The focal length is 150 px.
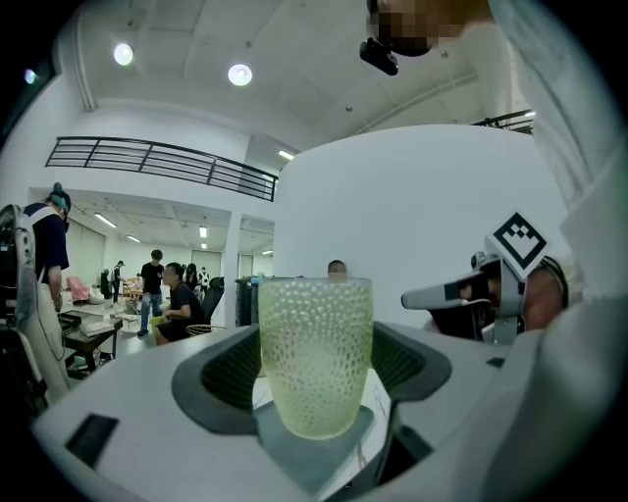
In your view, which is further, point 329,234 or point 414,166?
point 329,234

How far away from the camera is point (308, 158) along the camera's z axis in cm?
249.9

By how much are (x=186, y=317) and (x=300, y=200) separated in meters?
2.305

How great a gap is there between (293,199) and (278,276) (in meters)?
1.511

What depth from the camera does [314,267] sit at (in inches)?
80.18

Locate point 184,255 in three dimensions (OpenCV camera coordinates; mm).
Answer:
(-5663, 164, 5256)

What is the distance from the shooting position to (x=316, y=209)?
7.032 feet

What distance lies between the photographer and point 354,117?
380.9cm

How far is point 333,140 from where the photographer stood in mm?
4852

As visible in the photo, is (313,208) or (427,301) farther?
(313,208)

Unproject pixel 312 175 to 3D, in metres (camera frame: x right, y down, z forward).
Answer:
(-0.042, -1.295, 2.334)

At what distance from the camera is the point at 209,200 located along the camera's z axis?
8.014 ft

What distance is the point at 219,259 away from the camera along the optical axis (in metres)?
6.317

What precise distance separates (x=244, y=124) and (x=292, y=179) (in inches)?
90.23

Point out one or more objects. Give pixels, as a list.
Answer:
- cup (315, 352)

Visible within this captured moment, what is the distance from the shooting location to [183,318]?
1.054 m

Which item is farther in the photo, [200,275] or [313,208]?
[200,275]

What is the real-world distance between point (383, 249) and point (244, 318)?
2.057 metres
